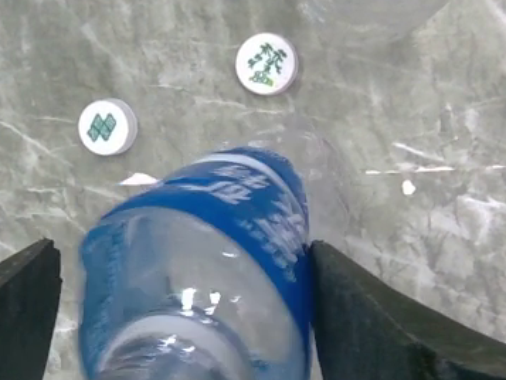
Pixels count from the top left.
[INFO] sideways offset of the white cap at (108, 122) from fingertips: Left by 4.5 cm
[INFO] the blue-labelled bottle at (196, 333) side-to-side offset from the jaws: Right by 0.5 cm
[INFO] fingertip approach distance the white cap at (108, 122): 13.2 cm
